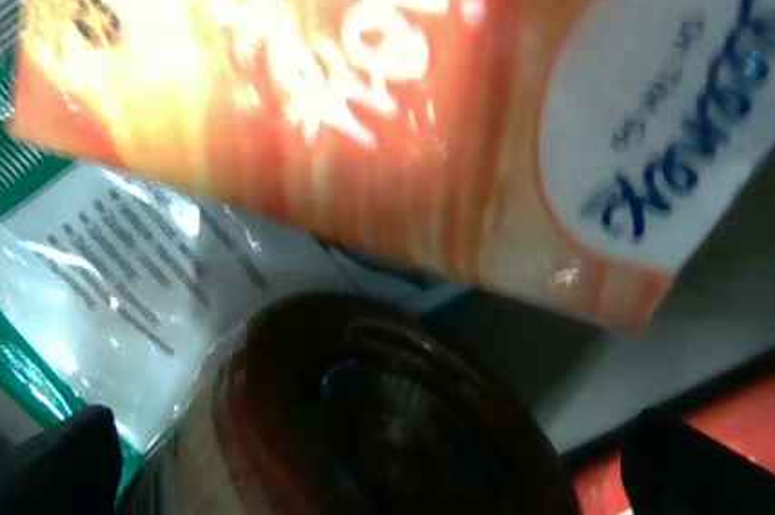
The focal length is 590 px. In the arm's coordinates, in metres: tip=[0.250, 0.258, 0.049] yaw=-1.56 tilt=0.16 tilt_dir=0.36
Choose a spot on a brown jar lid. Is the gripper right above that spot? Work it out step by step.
Brown jar lid: at (445, 459)
Spot straight below the gripper: (361, 440)
Gap right in the picture ~ 0.014 m
Gap up in the picture ~ -0.002 m
Picture right, in the arm's axes = (cos(yaw), sin(yaw)) = (cos(-1.56), sin(-1.56)) = (0.011, -1.000)
Picture up, in the arm's axes = (-sin(yaw), cos(yaw)) = (1.000, 0.011)
Move = gap right * picture right + gap up * picture up = 0.014 * (0.011, -1.000) + (-0.002) * (1.000, 0.011) = (-0.002, -0.014) m
Target = tip + move = (0.250, 0.258) + (-0.002, -0.014) = (0.248, 0.244) m
Distance to move = sqrt((-0.002)**2 + (-0.014)**2) = 0.014 m
Lined up (within 0.02 m)? 0.014 < 0.02, so yes
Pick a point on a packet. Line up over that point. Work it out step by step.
Packet: at (490, 87)
Spot straight below the gripper: (361, 440)
Gap right in the picture ~ 0.014 m
Gap up in the picture ~ 0.057 m
Picture right, in the arm's axes = (cos(yaw), sin(yaw)) = (cos(-1.56), sin(-1.56)) = (0.011, -1.000)
Picture up, in the arm's axes = (-sin(yaw), cos(yaw)) = (1.000, 0.011)
Move = gap right * picture right + gap up * picture up = 0.014 * (0.011, -1.000) + 0.057 * (1.000, 0.011) = (0.057, -0.013) m
Target = tip + move = (0.250, 0.258) + (0.057, -0.013) = (0.307, 0.245) m
Distance to move = sqrt(0.057**2 + (-0.013)**2) = 0.058 m
Lined up before the move (within 0.02 m)? 0.058 >= 0.02, so no
